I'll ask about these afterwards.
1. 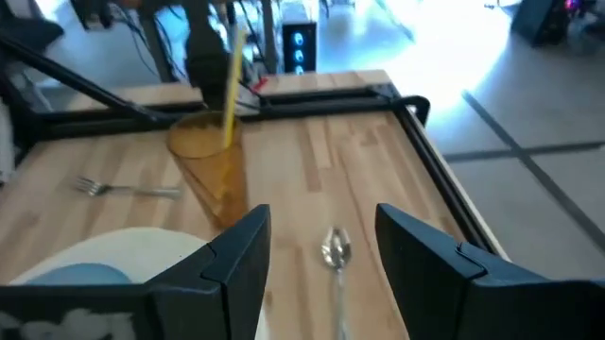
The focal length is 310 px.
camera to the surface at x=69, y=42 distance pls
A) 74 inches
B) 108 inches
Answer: B) 108 inches
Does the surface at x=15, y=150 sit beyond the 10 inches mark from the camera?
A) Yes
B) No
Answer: A) Yes
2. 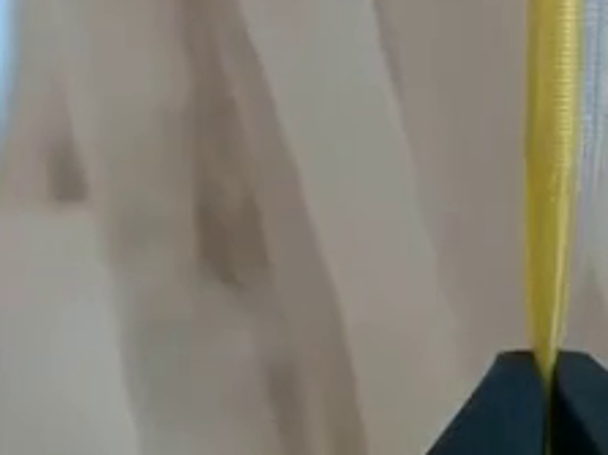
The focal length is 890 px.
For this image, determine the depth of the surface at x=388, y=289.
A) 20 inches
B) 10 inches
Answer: B) 10 inches
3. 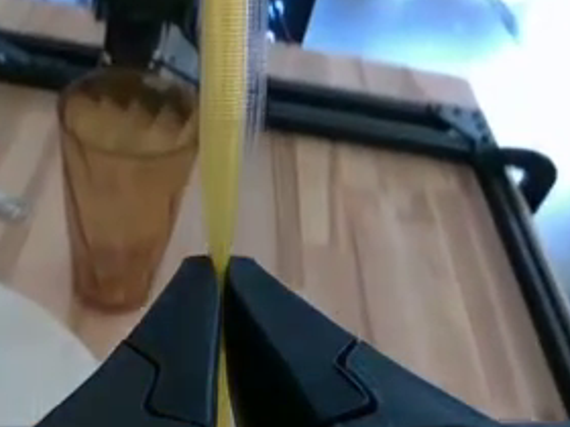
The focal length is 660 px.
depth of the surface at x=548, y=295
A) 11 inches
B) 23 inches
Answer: B) 23 inches
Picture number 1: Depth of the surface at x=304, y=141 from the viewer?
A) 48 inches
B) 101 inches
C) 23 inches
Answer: C) 23 inches
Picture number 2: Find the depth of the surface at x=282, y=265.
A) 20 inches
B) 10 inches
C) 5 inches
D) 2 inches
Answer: B) 10 inches
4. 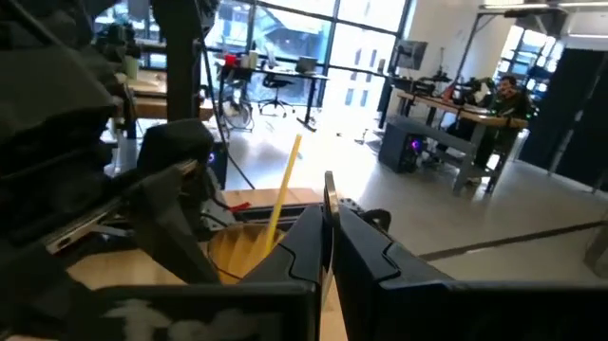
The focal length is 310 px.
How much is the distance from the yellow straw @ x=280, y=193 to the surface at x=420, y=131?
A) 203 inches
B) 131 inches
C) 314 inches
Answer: B) 131 inches
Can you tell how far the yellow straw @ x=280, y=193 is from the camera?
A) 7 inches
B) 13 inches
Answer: B) 13 inches
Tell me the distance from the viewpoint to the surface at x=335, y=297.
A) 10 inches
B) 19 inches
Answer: B) 19 inches
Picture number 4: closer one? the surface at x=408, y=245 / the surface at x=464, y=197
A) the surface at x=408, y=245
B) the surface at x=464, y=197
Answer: A) the surface at x=408, y=245
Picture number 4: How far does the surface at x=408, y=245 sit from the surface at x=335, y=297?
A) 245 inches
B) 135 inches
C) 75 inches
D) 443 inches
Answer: C) 75 inches
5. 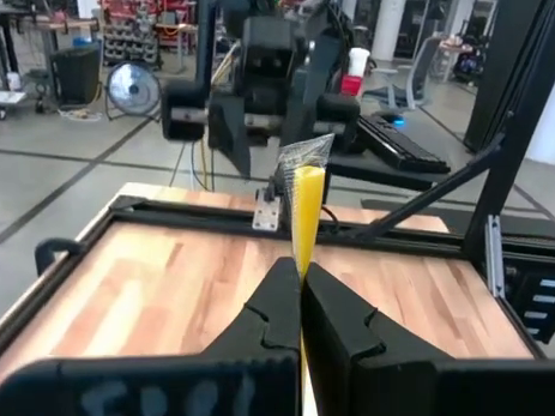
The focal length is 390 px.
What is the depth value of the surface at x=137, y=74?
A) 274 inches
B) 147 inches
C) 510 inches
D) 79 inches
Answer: B) 147 inches
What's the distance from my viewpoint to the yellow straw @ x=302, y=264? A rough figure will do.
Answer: 4 inches.
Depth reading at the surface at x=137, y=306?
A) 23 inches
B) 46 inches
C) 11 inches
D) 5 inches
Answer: A) 23 inches
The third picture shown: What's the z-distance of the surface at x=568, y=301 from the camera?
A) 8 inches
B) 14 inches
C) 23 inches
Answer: C) 23 inches
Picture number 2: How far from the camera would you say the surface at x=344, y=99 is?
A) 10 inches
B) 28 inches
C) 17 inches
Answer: A) 10 inches
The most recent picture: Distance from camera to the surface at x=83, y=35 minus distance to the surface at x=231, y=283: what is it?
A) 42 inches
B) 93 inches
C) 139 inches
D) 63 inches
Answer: C) 139 inches
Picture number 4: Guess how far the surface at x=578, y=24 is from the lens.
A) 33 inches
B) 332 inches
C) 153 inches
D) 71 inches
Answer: C) 153 inches
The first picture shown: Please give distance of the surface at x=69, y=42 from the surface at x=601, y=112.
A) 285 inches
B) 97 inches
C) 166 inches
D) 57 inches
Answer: C) 166 inches
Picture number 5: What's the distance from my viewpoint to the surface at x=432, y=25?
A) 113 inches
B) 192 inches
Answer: B) 192 inches
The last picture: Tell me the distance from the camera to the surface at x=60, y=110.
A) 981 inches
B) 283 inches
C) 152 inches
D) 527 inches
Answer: C) 152 inches
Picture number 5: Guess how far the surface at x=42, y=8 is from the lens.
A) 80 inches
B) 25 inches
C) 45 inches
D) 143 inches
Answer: D) 143 inches
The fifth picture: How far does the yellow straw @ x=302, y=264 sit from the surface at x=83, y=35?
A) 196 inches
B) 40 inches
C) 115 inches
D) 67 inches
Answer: A) 196 inches
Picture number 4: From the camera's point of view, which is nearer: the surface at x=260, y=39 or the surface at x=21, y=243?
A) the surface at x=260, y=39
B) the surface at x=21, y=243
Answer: B) the surface at x=21, y=243
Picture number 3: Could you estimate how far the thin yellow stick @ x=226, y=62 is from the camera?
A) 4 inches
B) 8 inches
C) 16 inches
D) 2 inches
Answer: A) 4 inches
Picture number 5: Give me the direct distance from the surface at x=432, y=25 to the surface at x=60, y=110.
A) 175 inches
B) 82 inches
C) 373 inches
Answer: A) 175 inches
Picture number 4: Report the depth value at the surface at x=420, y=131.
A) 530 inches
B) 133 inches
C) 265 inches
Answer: B) 133 inches
